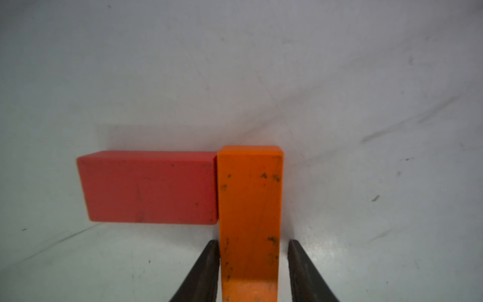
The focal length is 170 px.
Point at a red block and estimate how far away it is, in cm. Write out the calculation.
Position in the image: (149, 187)
Edges: (82, 187), (216, 188)
Apparent size = sqrt((216 - 82)^2 + (188 - 187)^2) = 134 px
True size: about 5.6 cm
Distance from the camera = focal length * true size / apparent size = 170 * 5.6 / 134 = 7.1 cm
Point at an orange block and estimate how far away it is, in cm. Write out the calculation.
Position in the image: (249, 209)
Edges: (218, 223), (280, 223)
Apparent size = 280 - 218 = 62 px
True size: about 2.7 cm
Distance from the camera = focal length * true size / apparent size = 170 * 2.7 / 62 = 7.4 cm
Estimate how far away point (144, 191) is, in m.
0.07
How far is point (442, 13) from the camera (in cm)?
6.7
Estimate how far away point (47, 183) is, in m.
0.09
